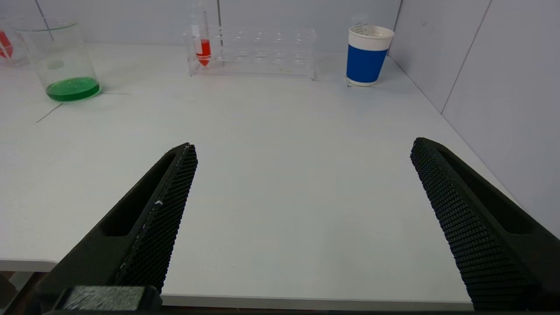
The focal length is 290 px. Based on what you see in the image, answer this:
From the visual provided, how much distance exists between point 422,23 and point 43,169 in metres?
0.626

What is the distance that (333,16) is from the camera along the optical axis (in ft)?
2.074

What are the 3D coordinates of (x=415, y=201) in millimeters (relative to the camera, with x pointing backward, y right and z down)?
(-300, 141, 42)

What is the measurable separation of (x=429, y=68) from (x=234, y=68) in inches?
13.79

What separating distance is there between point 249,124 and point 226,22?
0.361 m

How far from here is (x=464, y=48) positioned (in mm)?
402

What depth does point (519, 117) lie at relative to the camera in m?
0.307

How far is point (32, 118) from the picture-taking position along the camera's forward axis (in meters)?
0.397

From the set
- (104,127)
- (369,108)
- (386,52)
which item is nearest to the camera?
(104,127)

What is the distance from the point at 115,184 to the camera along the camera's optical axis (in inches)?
11.93

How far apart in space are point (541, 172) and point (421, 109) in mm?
212

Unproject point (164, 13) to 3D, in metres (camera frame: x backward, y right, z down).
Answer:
(-0.633, -0.263, -0.330)

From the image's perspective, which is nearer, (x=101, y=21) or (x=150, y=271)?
(x=150, y=271)

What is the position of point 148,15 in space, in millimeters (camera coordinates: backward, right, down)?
(-636, -302, -328)

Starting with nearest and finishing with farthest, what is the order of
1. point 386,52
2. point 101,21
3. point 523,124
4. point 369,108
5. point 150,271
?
point 150,271 < point 523,124 < point 369,108 < point 386,52 < point 101,21

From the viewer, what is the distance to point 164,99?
1.491ft

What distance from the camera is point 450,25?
437 mm

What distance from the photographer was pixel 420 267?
0.239 meters

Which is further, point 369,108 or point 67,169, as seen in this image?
point 369,108

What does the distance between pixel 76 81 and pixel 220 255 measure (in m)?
0.383

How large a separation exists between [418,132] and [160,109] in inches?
15.14

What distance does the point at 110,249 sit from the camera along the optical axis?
0.236 feet

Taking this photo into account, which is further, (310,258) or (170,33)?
(170,33)
